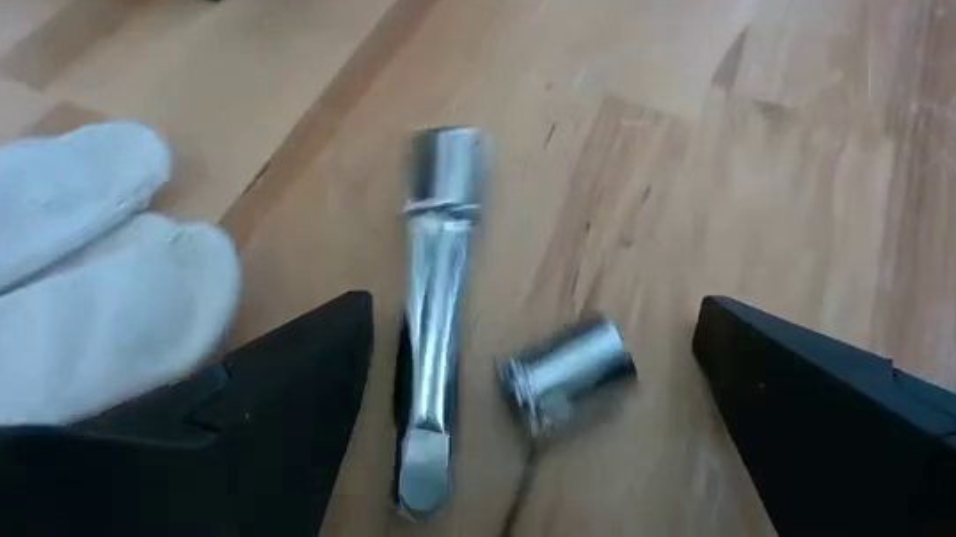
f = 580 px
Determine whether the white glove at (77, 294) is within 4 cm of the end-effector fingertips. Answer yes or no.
No

